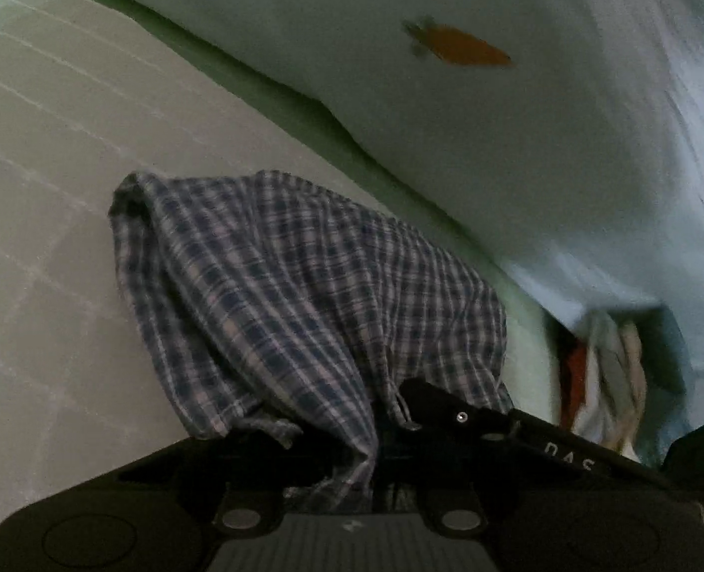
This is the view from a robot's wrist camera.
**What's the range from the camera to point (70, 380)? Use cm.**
12.9cm

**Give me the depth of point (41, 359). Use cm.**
12.2cm

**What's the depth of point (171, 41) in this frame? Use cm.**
24.9cm

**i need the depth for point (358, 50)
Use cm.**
28.0cm

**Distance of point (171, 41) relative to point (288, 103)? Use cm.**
12.6cm

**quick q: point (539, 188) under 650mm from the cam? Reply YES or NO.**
YES

